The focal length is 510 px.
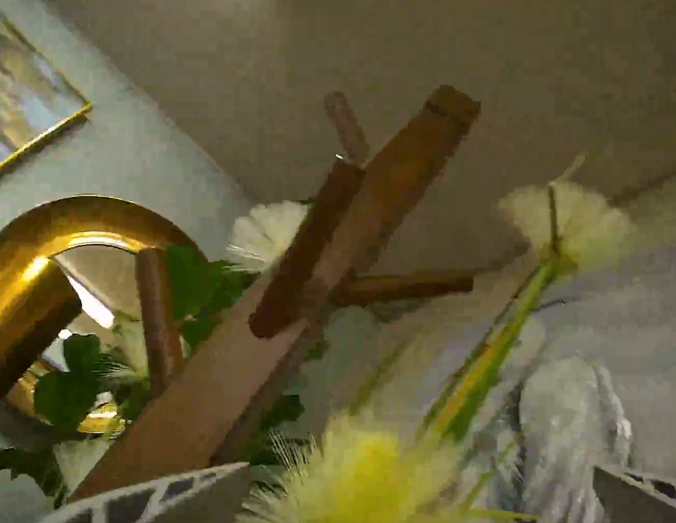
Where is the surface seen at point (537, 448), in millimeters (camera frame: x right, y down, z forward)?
(301, 284, 705)

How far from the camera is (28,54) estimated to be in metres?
1.756

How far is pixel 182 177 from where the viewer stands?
1933mm

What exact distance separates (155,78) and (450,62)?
111.1 cm

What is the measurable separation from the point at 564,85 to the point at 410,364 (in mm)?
818

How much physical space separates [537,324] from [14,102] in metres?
1.755

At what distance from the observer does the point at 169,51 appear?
5.853 feet

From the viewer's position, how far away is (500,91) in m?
1.288

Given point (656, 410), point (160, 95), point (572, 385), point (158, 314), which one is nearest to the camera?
point (158, 314)

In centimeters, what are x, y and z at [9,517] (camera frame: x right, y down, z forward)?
(-90.3, 65.8, 125.0)

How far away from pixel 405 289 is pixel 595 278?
0.649 metres

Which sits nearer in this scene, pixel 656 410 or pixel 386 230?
pixel 386 230

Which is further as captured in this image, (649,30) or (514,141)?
(514,141)

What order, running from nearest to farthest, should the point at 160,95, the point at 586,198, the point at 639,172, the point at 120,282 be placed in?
the point at 586,198, the point at 639,172, the point at 120,282, the point at 160,95

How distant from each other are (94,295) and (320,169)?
0.828 metres

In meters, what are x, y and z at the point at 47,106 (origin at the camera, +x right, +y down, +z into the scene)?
(-0.975, -0.528, 1.735)

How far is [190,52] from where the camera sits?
174.3 centimetres

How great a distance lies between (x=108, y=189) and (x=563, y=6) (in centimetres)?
148.7

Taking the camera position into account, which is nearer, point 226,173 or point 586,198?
point 586,198

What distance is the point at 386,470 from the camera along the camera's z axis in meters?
0.234

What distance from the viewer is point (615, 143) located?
1.195 metres

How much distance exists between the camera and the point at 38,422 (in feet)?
4.455

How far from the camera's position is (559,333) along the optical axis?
901 millimetres
